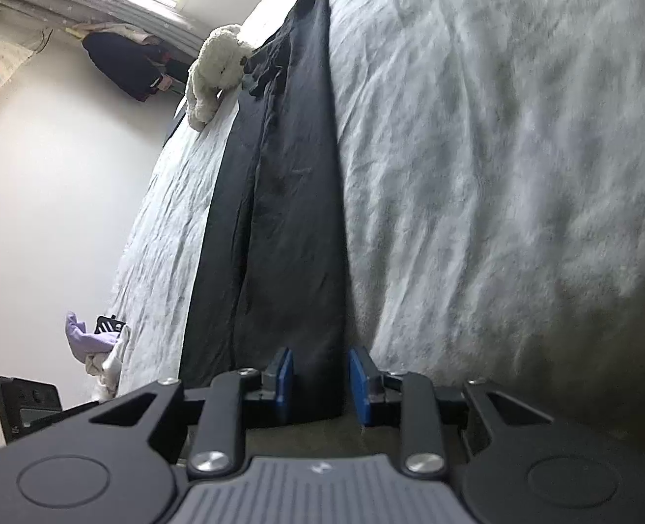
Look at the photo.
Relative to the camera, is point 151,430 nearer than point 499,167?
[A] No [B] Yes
B
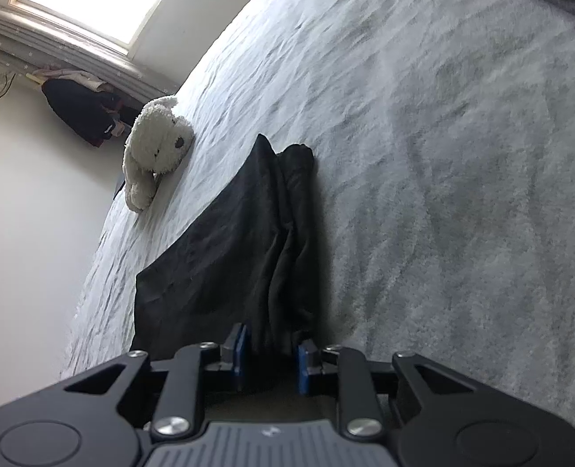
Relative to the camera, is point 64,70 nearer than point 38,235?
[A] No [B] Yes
A
